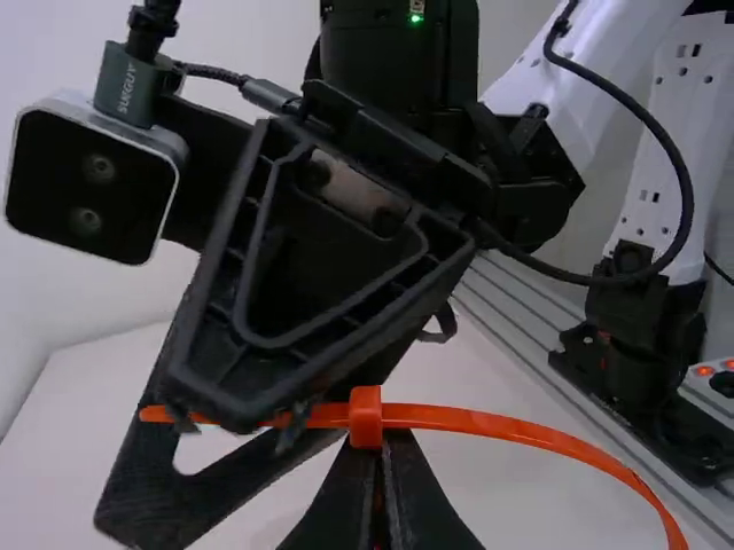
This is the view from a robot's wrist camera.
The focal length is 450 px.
(1) For pixel (491, 528) and pixel (385, 124), which is farther from the camera?
Solution: pixel (491, 528)
(2) Is the camera closer to pixel (415, 311) than to pixel (686, 140)? Reply YES or NO.
Solution: YES
(3) Guess how far pixel (145, 134) is from the lens.
Solution: about 5.2 in
(4) distance from camera to pixel (485, 477)?
Solution: about 17.5 in
(5) How far does pixel (279, 61) lie from the point of view of this shot?
Solution: about 29.4 in
